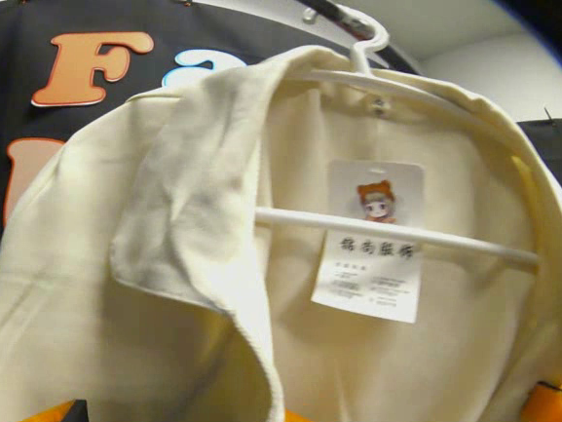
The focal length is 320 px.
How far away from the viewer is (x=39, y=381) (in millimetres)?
97

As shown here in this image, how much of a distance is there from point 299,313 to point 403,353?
7.0 cm

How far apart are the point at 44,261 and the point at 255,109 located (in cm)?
13.0

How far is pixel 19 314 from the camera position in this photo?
10.4 centimetres

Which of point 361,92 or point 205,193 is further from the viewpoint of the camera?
point 361,92

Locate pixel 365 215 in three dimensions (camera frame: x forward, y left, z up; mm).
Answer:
(164, -46, -1)

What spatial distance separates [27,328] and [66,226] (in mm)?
65

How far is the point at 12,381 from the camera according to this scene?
3.51 inches

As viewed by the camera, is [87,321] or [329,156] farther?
[329,156]

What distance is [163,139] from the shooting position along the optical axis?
0.449 feet

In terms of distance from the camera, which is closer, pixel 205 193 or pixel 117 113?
pixel 205 193

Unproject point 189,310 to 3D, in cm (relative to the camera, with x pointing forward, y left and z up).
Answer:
(13.1, 4.0, -5.2)

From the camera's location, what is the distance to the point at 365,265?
0.516ft

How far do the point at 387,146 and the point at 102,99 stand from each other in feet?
2.14

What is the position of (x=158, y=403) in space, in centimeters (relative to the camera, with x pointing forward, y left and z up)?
(11.6, 5.2, -10.7)

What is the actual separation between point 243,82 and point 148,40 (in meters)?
0.79

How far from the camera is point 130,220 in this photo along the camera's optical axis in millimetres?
125

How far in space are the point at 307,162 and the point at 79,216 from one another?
12.5 cm

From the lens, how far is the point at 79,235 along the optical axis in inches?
5.06

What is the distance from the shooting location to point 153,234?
0.358 ft

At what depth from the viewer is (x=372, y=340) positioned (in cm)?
15.6
